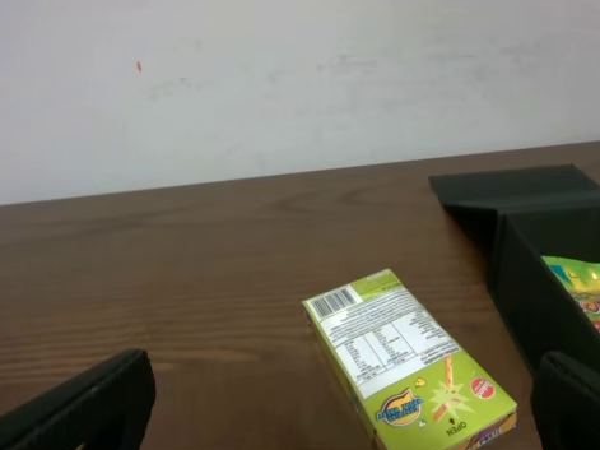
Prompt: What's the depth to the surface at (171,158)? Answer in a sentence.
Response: The surface at (171,158) sits 61.8 centimeters from the camera.

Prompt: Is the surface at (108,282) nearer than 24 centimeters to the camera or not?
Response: no

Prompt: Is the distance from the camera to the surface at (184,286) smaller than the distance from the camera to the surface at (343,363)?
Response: no

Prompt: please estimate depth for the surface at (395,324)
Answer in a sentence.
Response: Seen from the camera, the surface at (395,324) lies at a depth of 28.6 centimeters.

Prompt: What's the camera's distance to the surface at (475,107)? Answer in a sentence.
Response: The surface at (475,107) has a depth from the camera of 56.5 centimeters.

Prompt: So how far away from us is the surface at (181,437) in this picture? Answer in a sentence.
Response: The distance between the lens and the surface at (181,437) is 27.7 centimeters.

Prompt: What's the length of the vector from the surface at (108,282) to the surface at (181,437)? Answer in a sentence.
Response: The segment joining the surface at (108,282) and the surface at (181,437) has a length of 21.8 centimeters.

